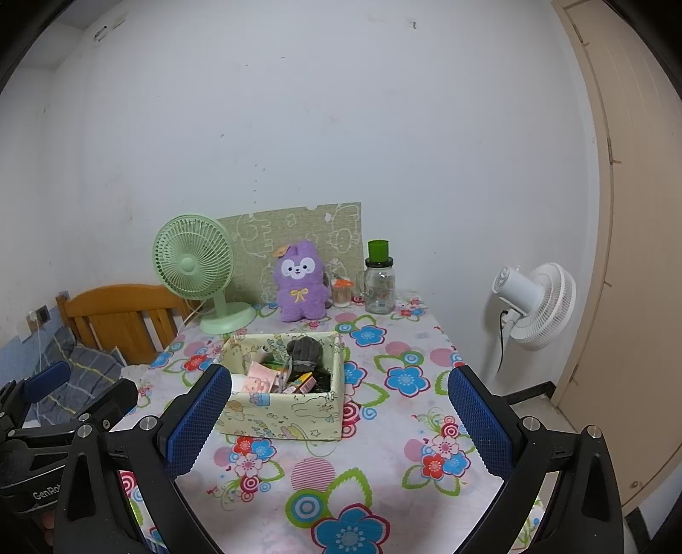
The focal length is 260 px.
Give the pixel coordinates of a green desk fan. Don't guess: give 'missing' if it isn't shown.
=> column 196, row 264
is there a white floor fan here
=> yes
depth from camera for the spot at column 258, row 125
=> Looks like 61.5 centimetres.
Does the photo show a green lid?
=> yes
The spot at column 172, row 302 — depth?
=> Close to 76.7 centimetres.
